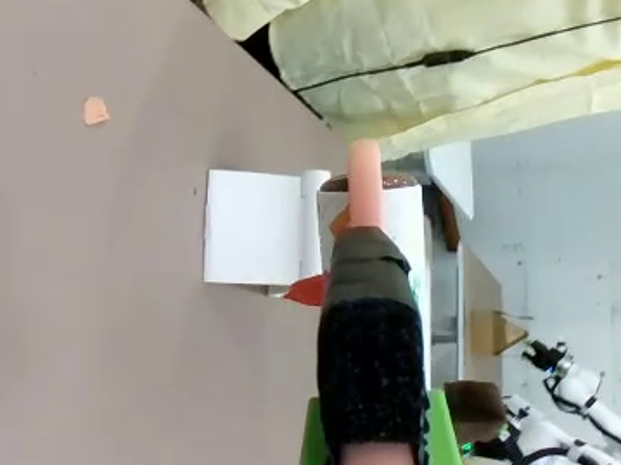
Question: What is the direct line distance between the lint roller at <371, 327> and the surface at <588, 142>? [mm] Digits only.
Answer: 4099

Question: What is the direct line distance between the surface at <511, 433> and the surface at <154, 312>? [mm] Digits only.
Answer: 948

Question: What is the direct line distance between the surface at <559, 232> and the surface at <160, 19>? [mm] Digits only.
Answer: 3742

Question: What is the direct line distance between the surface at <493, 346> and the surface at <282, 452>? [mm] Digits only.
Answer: 1765

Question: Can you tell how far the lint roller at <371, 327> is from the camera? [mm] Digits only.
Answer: 107

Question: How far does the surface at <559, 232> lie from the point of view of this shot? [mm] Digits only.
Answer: 3816

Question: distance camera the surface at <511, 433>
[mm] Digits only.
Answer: 1181

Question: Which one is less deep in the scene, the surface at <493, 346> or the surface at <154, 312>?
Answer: surface at <154, 312>

